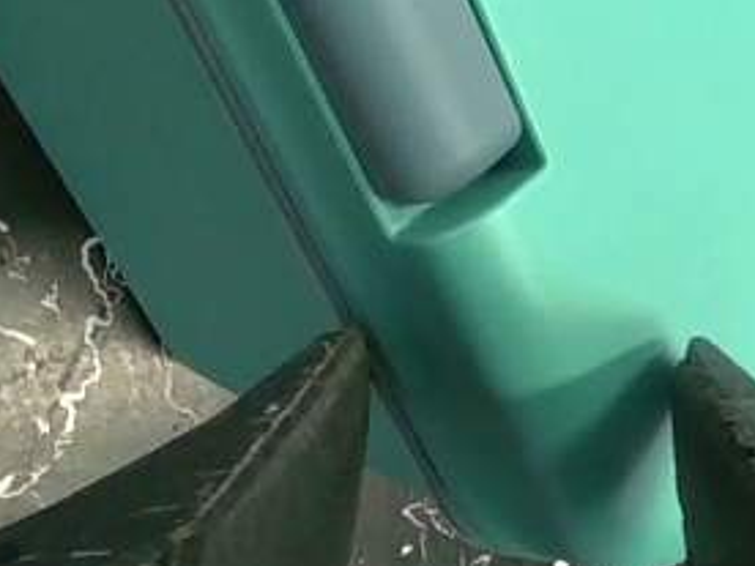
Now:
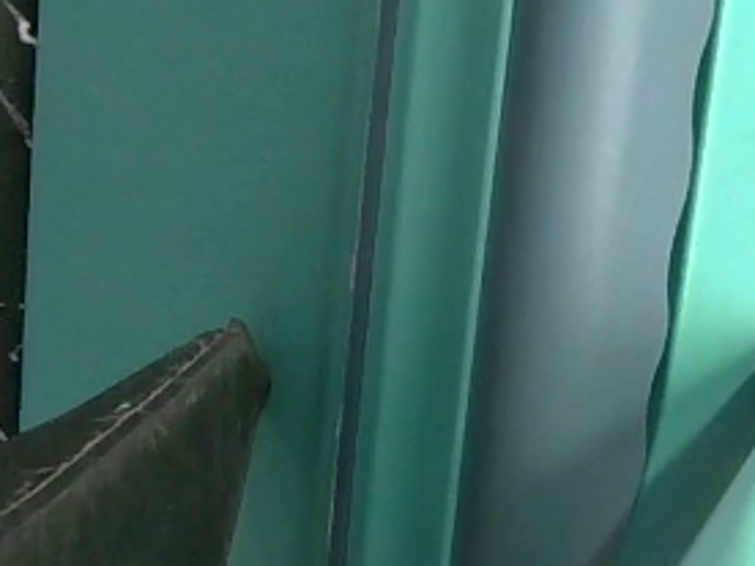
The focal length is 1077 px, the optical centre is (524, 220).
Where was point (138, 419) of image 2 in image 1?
on the gripper
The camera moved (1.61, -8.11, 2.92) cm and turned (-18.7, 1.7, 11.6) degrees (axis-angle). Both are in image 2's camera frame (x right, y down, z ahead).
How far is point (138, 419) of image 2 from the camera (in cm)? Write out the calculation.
Same point in image 1: it moves with the camera, so can't triangulate
Estimated depth ≈ 10.7 cm
